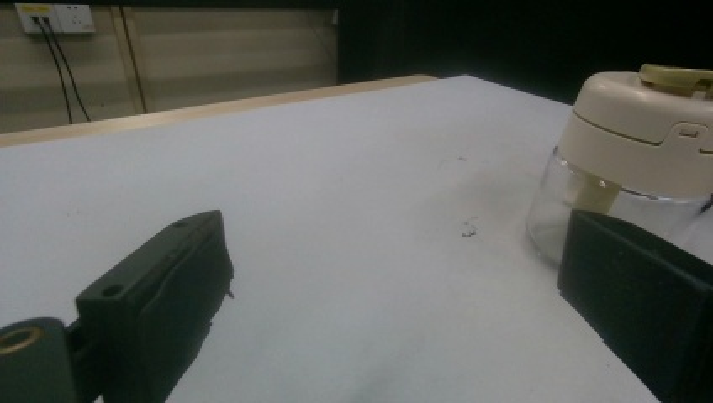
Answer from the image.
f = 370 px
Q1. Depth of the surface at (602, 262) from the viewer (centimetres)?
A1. 7.8 centimetres.

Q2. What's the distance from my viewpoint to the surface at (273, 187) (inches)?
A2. 11.7 inches.

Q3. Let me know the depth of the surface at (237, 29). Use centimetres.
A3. 146.0 centimetres.

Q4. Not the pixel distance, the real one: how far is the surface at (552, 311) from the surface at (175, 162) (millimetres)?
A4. 308 millimetres.

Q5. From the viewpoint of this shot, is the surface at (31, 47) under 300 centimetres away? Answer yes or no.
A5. Yes.

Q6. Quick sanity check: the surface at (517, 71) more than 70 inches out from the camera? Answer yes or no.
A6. No.

